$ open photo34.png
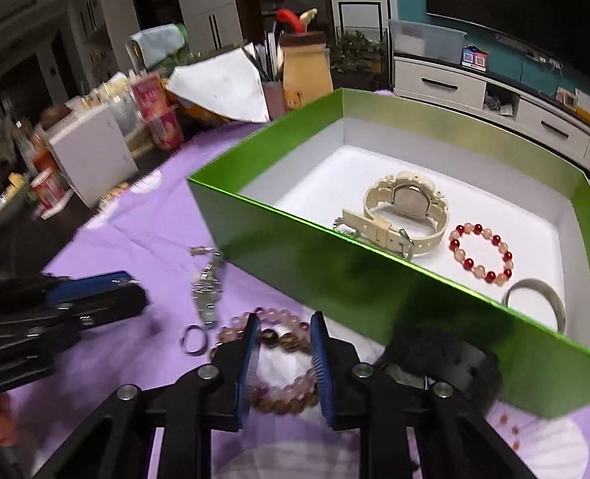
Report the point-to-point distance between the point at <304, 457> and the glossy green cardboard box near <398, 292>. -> approx 0.095 m
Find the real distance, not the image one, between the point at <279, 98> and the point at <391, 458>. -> About 0.414 m.
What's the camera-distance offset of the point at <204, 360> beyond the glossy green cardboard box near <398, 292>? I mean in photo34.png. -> Roughly 0.043 m.
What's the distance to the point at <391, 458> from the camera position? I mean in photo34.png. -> I'd say 0.044 m.
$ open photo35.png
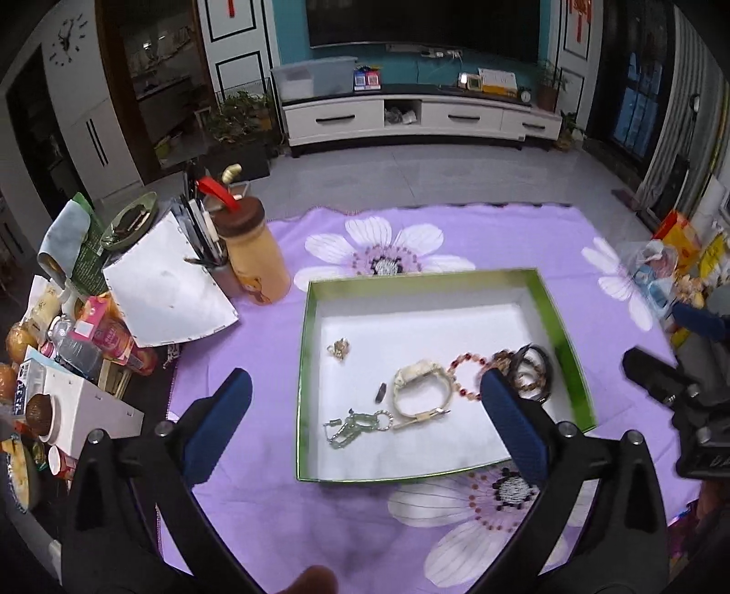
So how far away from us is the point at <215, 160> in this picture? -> That's 1.376 m.
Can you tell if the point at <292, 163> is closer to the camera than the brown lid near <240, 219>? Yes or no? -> no
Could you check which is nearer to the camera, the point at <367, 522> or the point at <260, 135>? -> The point at <367, 522> is closest.
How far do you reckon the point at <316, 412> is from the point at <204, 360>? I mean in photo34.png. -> approx 0.073 m
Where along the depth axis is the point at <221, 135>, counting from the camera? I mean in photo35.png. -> Close to 1.465 m.
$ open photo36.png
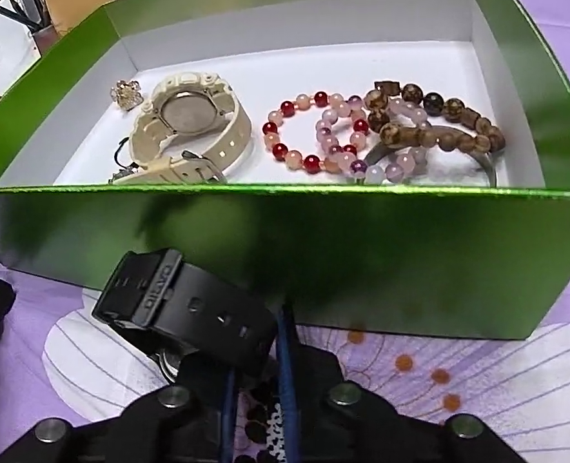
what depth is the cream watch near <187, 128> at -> Close to 0.221 m.
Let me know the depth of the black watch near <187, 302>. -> The black watch near <187, 302> sits about 0.094 m away.
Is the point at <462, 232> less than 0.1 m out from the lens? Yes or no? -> yes
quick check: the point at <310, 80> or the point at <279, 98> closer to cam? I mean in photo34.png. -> The nearer one is the point at <310, 80>.
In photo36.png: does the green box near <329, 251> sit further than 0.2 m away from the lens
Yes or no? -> no
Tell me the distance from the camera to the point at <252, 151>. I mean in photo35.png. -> Around 1.400 m.
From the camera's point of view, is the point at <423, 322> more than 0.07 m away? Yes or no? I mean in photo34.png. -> yes
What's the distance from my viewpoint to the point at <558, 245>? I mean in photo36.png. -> Close to 0.074 m.
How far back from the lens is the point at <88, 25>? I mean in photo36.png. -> That's 0.247 m.
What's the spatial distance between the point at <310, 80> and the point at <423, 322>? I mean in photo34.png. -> ~0.323 m
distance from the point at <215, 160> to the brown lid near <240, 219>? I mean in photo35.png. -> Around 1.500 m.
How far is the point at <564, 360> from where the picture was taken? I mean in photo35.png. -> Somewhere near 0.242 m.
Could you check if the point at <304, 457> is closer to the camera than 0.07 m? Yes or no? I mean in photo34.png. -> no
